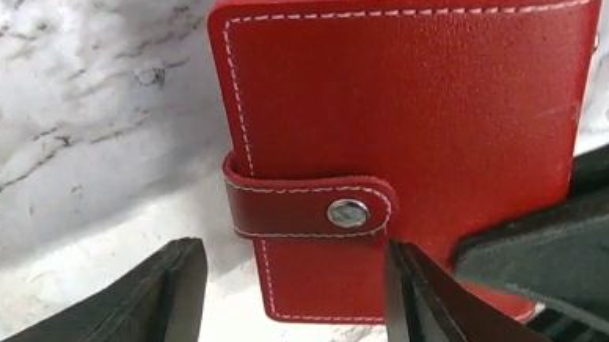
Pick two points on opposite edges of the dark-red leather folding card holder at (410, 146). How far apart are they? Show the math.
True size ≈ 8.0 cm
Edge pixels: (224, 163), (577, 125)
Apparent size = sqrt((577 - 224)^2 + (163 - 125)^2) = 355 px
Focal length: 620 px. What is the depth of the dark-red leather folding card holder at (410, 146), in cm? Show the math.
Depth = focal length * true size / apparent size = 620 * 8.0 / 355 = 14.0 cm
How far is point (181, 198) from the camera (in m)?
0.170
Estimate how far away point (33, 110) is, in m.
0.136
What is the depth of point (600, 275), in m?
0.157
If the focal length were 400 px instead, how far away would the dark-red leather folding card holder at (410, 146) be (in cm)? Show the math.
Depth = focal length * true size / apparent size = 400 * 8.0 / 355 = 9.0 cm
